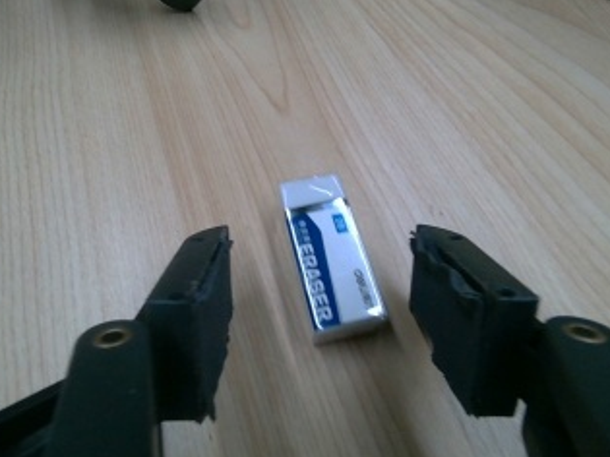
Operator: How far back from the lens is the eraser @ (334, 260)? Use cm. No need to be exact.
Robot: 11 cm
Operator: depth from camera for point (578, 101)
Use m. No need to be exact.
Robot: 0.15 m
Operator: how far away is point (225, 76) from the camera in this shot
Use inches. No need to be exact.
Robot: 6 in
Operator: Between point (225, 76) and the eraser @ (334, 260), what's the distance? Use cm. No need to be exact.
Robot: 9 cm
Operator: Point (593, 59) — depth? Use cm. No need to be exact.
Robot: 16 cm
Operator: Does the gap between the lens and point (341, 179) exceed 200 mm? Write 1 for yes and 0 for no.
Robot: 0
